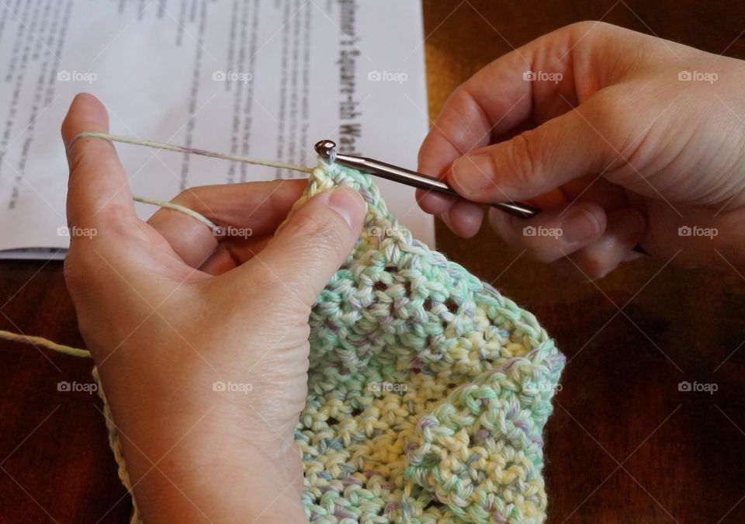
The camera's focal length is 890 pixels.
| the crochet hook shaft_width (cm) | 0.5 |
| measured depth of the crochet hook shaft (cm) | 32.6 |
